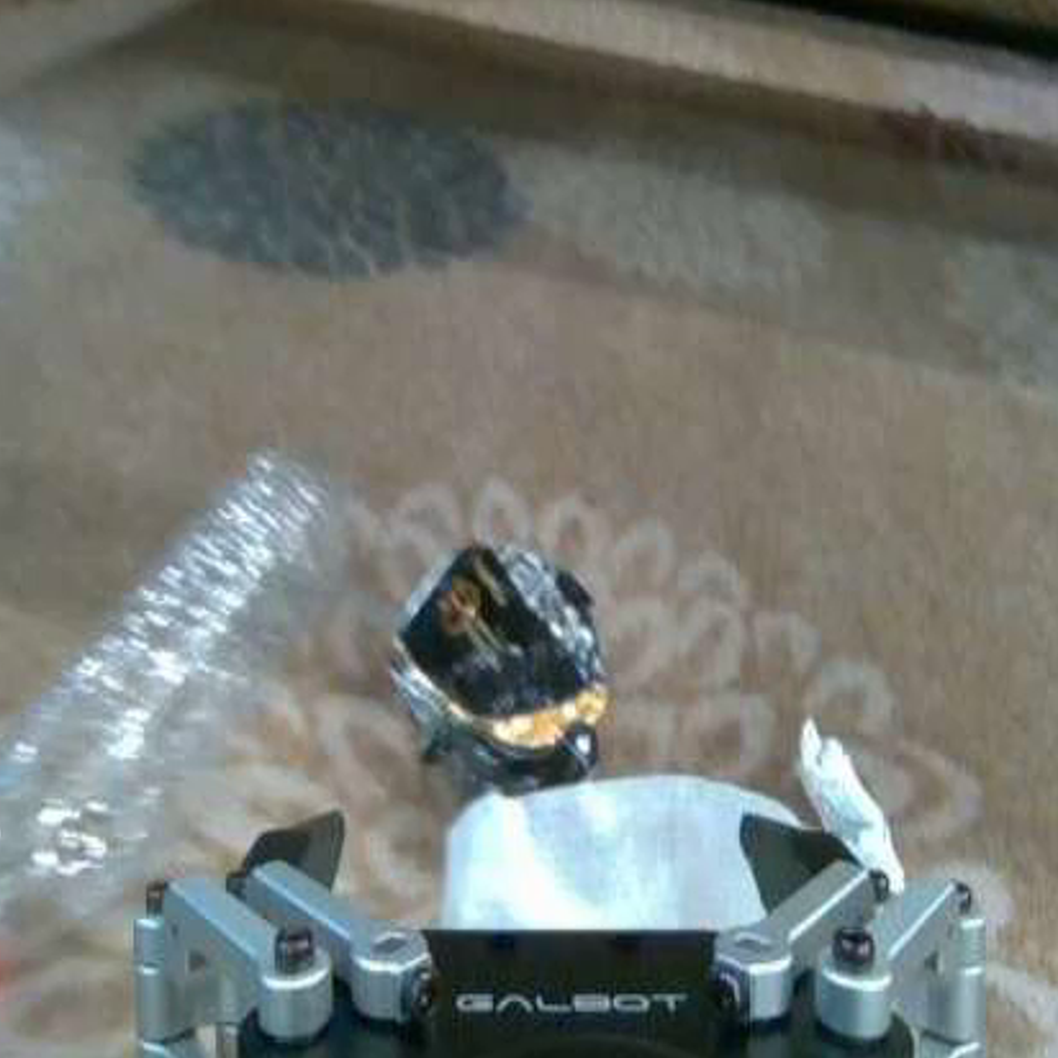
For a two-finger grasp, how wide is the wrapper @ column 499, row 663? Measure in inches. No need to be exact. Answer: 4 inches
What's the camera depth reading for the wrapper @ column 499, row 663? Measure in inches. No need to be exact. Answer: 14 inches
